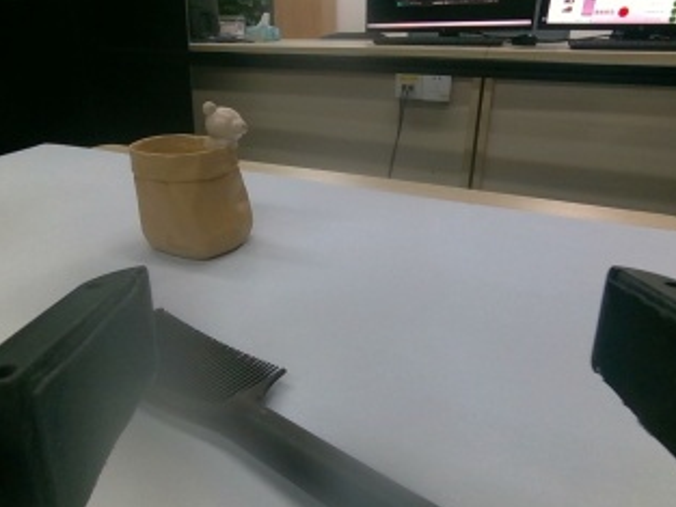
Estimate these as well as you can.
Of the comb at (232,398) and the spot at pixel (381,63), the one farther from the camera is the spot at pixel (381,63).
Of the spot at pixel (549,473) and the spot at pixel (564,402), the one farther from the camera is the spot at pixel (564,402).
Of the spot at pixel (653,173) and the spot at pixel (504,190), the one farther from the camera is the spot at pixel (504,190).
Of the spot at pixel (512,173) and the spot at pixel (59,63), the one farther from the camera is the spot at pixel (512,173).
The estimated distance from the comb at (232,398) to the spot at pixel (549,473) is 13 cm.
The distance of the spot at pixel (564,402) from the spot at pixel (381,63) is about 140 cm.
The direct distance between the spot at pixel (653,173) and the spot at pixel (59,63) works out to 160 cm.
